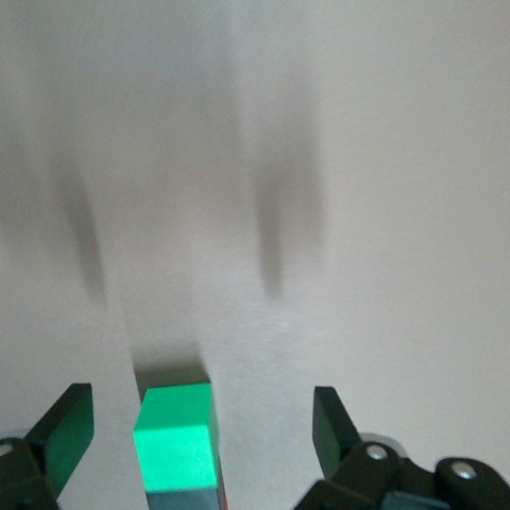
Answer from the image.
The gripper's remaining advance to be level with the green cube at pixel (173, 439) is 1.7 centimetres.
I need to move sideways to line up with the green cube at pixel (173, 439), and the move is 1.5 centimetres left.
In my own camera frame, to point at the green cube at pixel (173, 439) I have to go down.
